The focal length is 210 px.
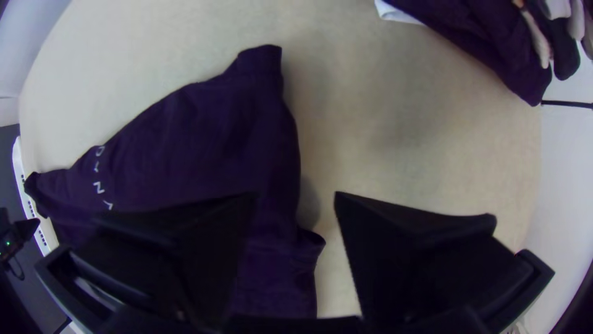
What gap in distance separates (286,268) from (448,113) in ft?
0.591

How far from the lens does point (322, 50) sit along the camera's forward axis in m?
0.141

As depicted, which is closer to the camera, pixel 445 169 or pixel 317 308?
pixel 445 169

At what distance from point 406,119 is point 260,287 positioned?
0.184 meters

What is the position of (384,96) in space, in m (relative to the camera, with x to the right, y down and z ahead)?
(0.063, -0.033, 0.143)

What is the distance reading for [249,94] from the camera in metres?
0.123

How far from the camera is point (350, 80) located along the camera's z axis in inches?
5.62

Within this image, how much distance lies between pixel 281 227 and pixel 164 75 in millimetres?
155

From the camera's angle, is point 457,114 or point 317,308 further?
point 317,308

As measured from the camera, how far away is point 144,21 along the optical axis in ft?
0.468

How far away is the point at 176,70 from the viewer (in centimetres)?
14.8

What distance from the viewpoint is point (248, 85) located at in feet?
0.403

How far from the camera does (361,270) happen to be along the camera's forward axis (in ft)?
0.236

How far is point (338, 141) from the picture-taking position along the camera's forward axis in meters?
0.149

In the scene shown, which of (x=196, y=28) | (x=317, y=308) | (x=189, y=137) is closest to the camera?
(x=189, y=137)

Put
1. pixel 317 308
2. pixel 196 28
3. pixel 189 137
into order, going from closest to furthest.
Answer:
pixel 189 137
pixel 196 28
pixel 317 308

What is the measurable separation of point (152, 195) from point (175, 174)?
1.54 inches

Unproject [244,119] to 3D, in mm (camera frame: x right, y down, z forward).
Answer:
(-31, -13, 123)

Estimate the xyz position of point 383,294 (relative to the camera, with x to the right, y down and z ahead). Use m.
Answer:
(0.029, 0.050, 0.052)

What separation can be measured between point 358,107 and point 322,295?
0.179m

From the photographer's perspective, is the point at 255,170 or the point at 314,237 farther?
the point at 314,237

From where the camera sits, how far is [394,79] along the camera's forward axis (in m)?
0.141

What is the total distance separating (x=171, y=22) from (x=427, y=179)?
10.14 inches
